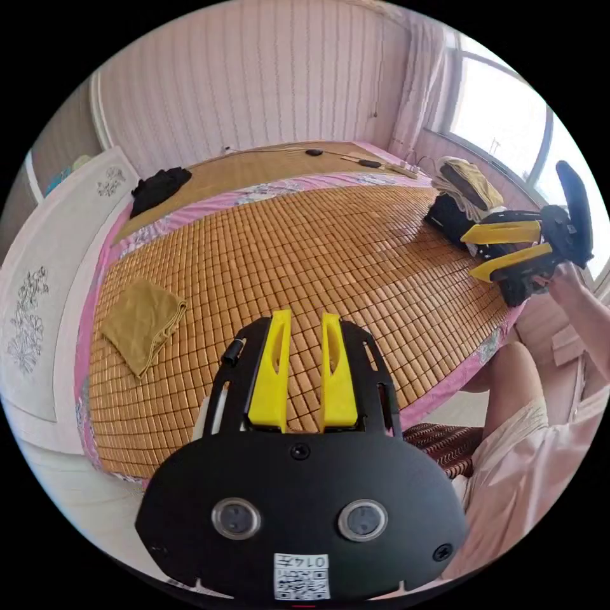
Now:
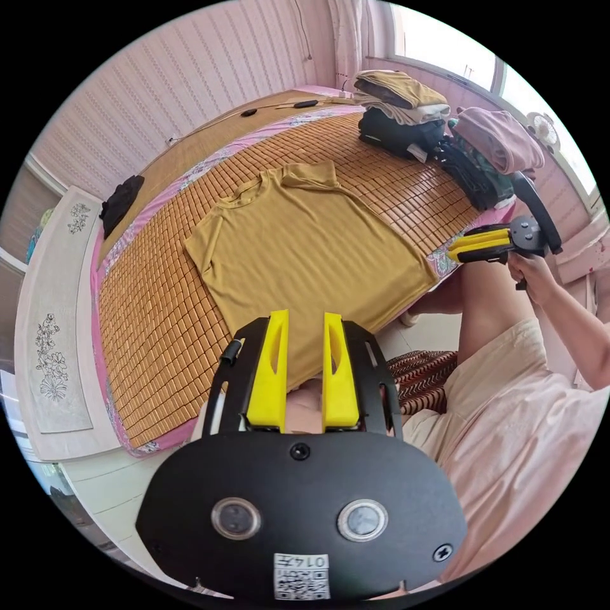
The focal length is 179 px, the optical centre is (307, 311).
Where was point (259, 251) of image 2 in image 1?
[341, 312]
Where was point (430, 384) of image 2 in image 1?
[458, 455]
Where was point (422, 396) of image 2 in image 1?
[455, 465]
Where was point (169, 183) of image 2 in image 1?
[223, 191]
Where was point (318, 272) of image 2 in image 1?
[399, 349]
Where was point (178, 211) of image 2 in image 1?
[235, 227]
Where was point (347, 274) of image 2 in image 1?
[422, 356]
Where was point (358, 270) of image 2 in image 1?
[430, 353]
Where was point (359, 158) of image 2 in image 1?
[424, 240]
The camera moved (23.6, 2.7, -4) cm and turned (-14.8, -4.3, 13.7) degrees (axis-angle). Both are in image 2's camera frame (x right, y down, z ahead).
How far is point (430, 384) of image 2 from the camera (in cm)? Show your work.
Match in image 1: (458, 455)
Lens distortion: too large to triangulate
Depth: about 39.9 cm
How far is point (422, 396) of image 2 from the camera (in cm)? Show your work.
Match in image 1: (455, 465)
Lens distortion: too large to triangulate
Depth: about 36.8 cm
